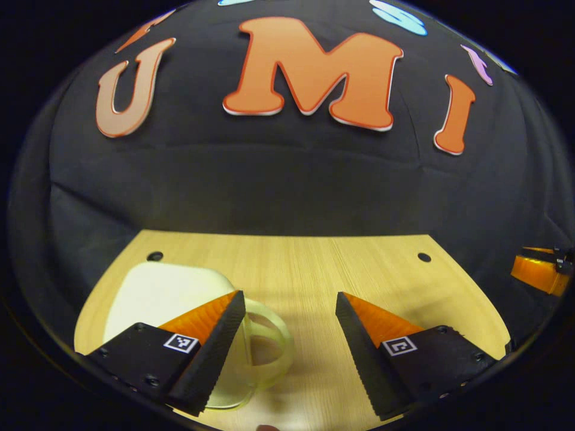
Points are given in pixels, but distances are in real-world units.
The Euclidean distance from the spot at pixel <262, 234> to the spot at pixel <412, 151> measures 52.9 cm.
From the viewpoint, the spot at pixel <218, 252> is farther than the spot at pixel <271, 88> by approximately 26.4 cm.
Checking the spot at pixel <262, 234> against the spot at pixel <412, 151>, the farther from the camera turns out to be the spot at pixel <262, 234>.
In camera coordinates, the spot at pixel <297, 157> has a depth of 41.0 cm.
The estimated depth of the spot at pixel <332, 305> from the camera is 39.6 cm.
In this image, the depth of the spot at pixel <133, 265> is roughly 44.2 cm.
